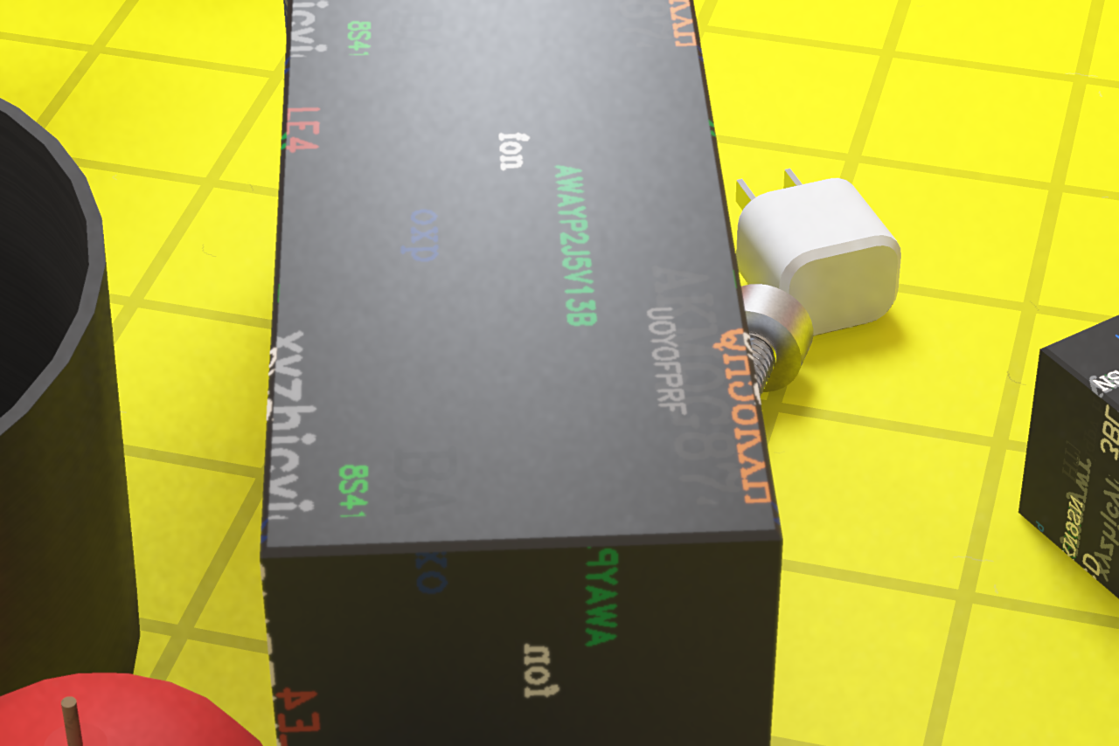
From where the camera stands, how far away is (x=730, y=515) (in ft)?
0.962

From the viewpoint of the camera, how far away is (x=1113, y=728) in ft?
1.840

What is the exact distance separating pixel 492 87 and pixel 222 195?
357mm

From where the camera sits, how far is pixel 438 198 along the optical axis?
1.110ft

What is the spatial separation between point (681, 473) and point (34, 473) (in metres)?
0.226

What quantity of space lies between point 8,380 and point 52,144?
0.254 ft

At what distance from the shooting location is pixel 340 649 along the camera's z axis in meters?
0.298

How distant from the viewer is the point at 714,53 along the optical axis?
29.81 inches

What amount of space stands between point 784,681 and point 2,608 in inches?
6.35

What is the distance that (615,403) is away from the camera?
308mm

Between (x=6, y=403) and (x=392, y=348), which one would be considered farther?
(x=6, y=403)

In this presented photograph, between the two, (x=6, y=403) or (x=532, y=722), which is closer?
(x=532, y=722)

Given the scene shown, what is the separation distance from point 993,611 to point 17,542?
8.14 inches

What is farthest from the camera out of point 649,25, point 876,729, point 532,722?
point 876,729

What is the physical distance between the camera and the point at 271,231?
0.694 metres

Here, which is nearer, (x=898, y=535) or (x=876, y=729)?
(x=876, y=729)

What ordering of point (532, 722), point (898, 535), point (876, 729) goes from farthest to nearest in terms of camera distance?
1. point (898, 535)
2. point (876, 729)
3. point (532, 722)

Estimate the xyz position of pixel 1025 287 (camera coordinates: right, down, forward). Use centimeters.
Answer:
(11.1, -2.0, 67.5)

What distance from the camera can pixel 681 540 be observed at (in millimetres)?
291

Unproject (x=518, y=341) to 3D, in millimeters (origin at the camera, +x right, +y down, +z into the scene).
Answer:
(-5, -4, 317)

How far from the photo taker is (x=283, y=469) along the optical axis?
0.982ft

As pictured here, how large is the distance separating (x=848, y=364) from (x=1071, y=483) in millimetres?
79

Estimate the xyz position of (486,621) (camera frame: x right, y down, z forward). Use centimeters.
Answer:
(-0.8, 2.6, 29.7)
